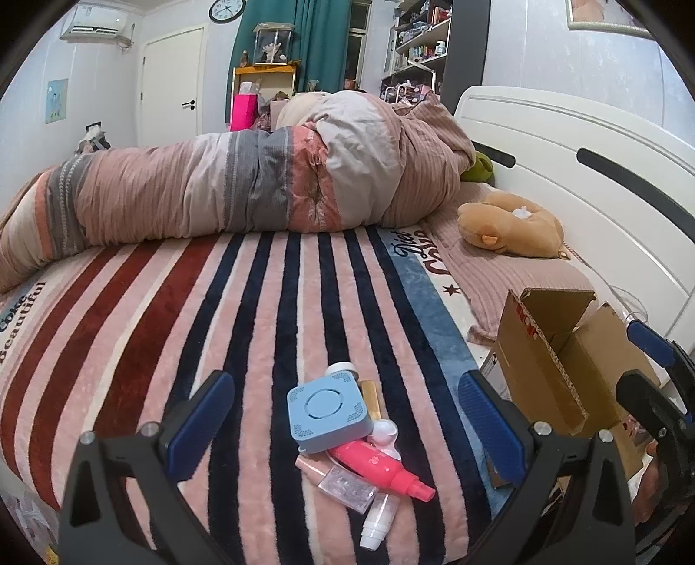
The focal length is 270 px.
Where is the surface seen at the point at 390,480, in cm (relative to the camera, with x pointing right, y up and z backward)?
(3.8, -16.5, -19.2)

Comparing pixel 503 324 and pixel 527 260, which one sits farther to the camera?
pixel 527 260

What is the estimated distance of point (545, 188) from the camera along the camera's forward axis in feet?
2.159

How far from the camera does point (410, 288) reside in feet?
1.665

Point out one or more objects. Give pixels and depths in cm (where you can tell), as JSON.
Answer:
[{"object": "gold bar", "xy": [370, 393], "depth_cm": 30.2}, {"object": "white headboard", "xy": [586, 174]}, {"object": "white tube", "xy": [378, 520], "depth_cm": 17.7}, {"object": "clear bottle", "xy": [345, 485]}, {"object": "open cardboard box", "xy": [560, 365], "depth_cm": 14.9}, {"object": "tan plush toy", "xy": [512, 226], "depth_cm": 47.7}]

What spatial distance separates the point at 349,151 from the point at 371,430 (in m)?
0.517

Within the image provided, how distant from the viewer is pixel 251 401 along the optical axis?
0.284 m

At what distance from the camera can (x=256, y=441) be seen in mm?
246

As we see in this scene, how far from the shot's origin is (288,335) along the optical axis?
14.83 inches

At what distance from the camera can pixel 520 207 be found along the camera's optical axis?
586 millimetres

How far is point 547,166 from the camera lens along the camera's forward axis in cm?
63.6

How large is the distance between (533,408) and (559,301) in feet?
0.446

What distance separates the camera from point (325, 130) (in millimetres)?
519

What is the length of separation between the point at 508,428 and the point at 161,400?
34.9cm

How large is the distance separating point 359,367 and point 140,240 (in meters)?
0.592

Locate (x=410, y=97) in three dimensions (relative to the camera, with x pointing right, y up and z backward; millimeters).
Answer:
(499, 1548, -1639)

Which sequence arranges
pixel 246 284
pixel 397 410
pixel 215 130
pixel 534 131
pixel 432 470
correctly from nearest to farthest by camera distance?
pixel 432 470 < pixel 397 410 < pixel 246 284 < pixel 534 131 < pixel 215 130

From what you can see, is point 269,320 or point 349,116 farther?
point 349,116
